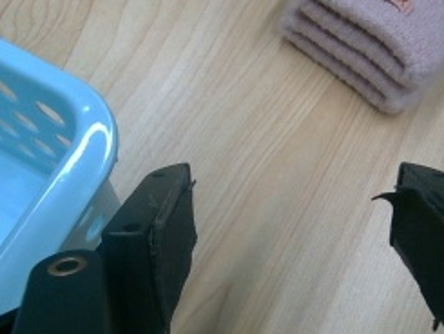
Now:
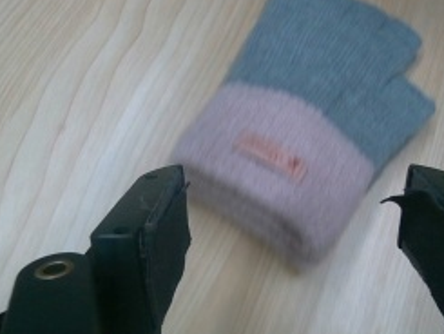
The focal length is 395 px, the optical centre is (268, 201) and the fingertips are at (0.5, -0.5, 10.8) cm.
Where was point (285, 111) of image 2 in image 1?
out of view
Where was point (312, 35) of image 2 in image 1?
out of view
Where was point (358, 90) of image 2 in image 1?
out of view
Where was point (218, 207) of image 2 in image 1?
[315, 55]
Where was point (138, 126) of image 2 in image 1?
out of view
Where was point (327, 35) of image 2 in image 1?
out of view
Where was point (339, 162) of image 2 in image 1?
[440, 10]
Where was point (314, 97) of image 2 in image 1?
out of view
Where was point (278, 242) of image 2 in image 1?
[375, 77]
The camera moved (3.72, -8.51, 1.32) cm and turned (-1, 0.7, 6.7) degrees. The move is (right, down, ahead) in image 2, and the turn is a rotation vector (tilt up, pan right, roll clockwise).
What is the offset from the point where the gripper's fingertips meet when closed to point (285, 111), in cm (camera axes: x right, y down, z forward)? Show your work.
In image 1: out of view, so can't triangulate
Depth ~ 17.5 cm
Right of the camera = (x - centre x) * depth / focal length = (285 - 268) * 17.5 / 395 = 0.8 cm
Down from the camera = (y - centre y) * depth / focal length = (111 - 201) * 17.5 / 395 = -4.0 cm
From the fingertips = (right, down, depth) - fingertips = (0.8, -4.0, 17.5) - (0.5, -0.5, 10.8) = (0.3, -3.5, 6.7) cm
Between the fingers? no
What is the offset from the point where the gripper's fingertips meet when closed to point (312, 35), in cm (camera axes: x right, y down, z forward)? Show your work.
In image 1: out of view, so can't triangulate
Depth ~ 21.1 cm
Right of the camera = (x - centre x) * depth / focal length = (312 - 268) * 21.1 / 395 = 2.4 cm
Down from the camera = (y - centre y) * depth / focal length = (35 - 201) * 21.1 / 395 = -8.9 cm
From the fingertips = (right, down, depth) - fingertips = (2.4, -8.9, 21.1) - (0.5, -0.5, 10.8) = (1.9, -8.4, 10.3) cm
Between the fingers? no
